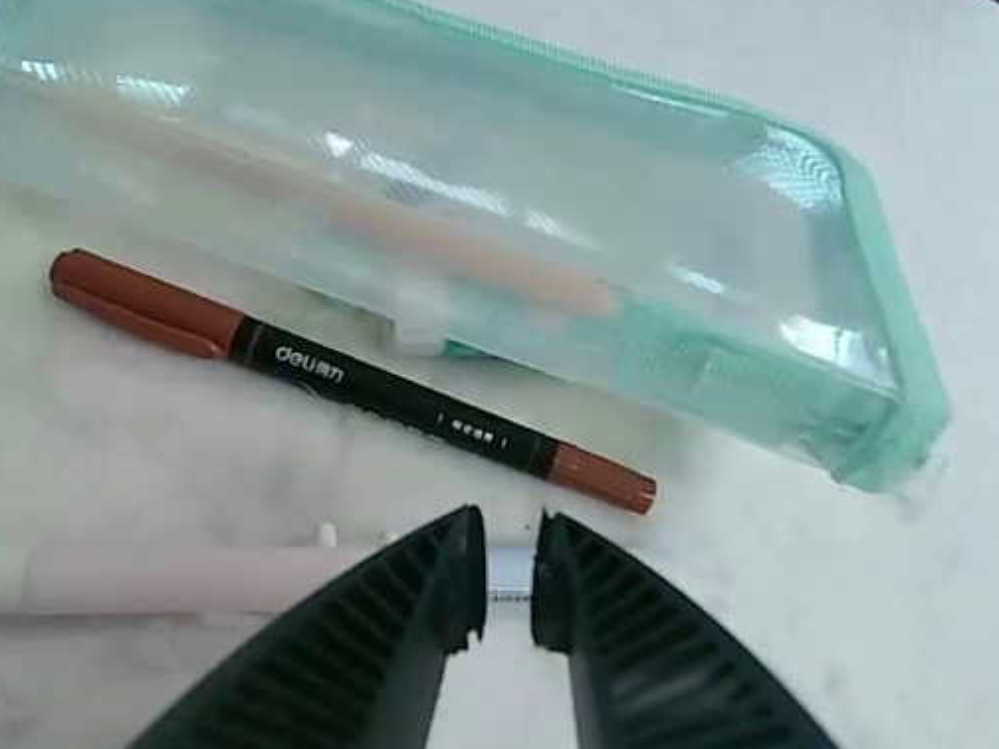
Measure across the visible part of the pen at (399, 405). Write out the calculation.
Physical size ≈ 14.1 cm
Edges: (52, 270), (650, 504)
Size in the image = sqrt((650 - 52)^2 + (504 - 270)^2) = 642 px
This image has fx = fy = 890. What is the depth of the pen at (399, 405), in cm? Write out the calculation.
Depth = focal length * physical size / size in the image = 890 * 14.1 / 642 = 19.5 cm
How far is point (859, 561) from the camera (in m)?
0.232
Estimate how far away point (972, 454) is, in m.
0.263
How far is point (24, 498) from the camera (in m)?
0.181
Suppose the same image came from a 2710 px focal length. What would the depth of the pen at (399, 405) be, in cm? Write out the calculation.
Depth = focal length * physical size / size in the image = 2710 * 14.1 / 642 = 59.5 cm
